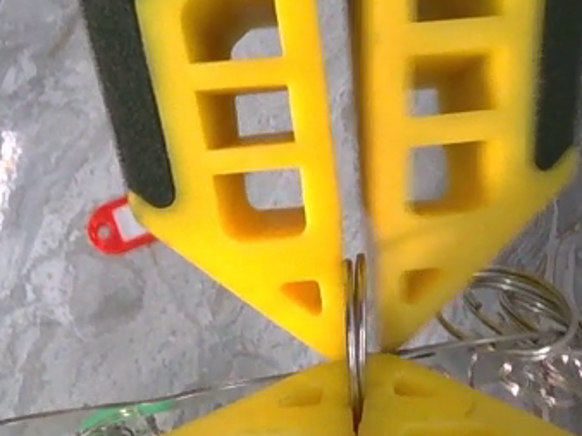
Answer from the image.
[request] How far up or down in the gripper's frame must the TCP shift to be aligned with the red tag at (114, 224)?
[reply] 7.8 centimetres down
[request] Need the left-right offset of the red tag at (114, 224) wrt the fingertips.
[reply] 9.6 centimetres left
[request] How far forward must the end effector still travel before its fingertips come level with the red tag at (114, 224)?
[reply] 16.5 centimetres
